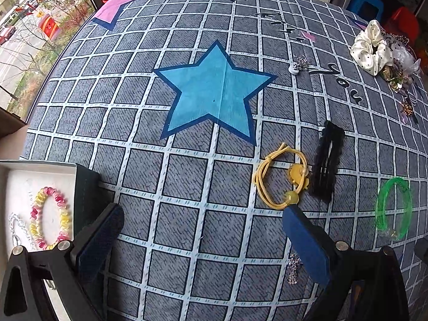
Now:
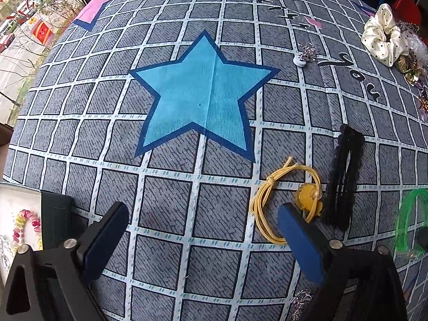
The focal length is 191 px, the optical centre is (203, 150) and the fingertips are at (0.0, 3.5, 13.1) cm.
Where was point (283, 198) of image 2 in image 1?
[278, 174]
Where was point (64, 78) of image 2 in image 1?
[88, 71]
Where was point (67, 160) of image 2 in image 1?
[96, 142]
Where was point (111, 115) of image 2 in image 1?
[138, 105]
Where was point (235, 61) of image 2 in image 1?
[242, 67]
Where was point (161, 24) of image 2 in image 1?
[179, 31]
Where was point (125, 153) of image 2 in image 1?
[152, 136]
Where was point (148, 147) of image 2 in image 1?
[171, 132]
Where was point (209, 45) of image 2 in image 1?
[221, 53]
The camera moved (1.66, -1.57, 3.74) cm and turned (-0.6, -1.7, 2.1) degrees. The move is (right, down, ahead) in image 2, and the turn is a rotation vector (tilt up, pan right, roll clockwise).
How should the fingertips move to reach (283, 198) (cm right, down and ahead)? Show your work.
Same point in image 1: (278, 174)
Lens distortion: small
Without the rotation = (278, 174) rotated by (0.6, 1.7, -2.1) degrees = (285, 169)
Parallax in y = 169 − 198 = -29 px
Pixels from centre = 169 − 150 = 19 px
Depth = (focal length × move down − pixels from centre × move ahead) ÷ parallax = (191 × (-1.57) − 19 × 3.74) ÷ (-29) = (-299.87 − 71.06) ÷ (-29) = -370.93 ÷ (-29) = 12.8 cm
Right of the camera ≈ 5.9 cm
Down from the camera ≈ 3.5 cm
From the fingertips = (right, down, depth) − fingertips = (5.9, 3.5, 12.8) − (0.0, 3.5, 13.1) = (5.9, 0.0, -0.3) cm
Between the fingers? no
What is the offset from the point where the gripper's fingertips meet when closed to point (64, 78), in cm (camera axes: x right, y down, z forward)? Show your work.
Same point in image 1: (88, 71)
Lens distortion: too large to triangulate
Estimated depth ≈ 17.8 cm
Right of the camera ≈ -17.2 cm
Down from the camera ≈ -8.8 cm
From the fingertips = (right, down, depth) − fingertips = (-17.2, -8.8, 17.8) − (0.0, 3.5, 13.1) = (-17.2, -12.3, 4.7) cm
Between the fingers? no
